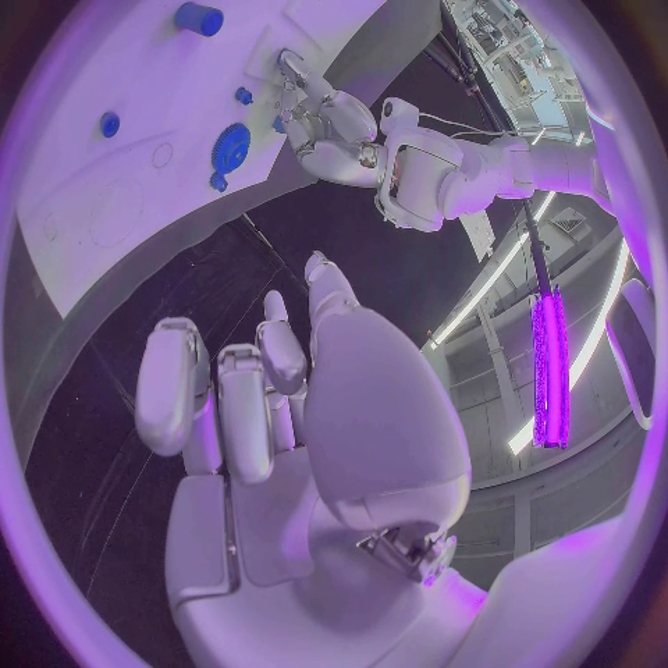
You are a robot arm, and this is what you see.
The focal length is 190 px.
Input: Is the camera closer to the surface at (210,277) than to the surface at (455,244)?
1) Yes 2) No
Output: 1
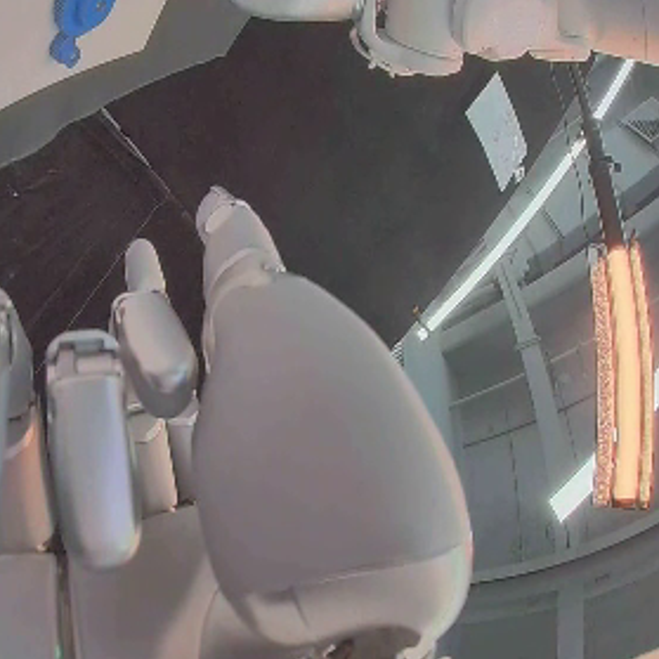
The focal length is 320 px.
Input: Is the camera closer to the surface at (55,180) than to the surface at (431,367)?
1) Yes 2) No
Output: 1
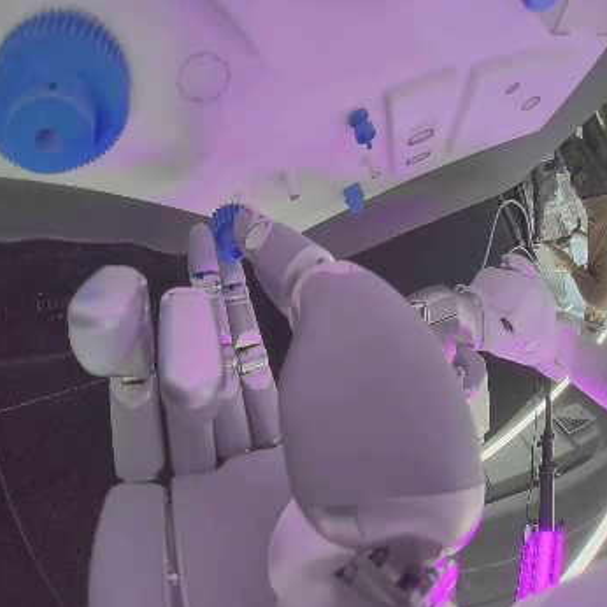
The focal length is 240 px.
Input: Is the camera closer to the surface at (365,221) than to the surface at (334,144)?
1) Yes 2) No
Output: 2
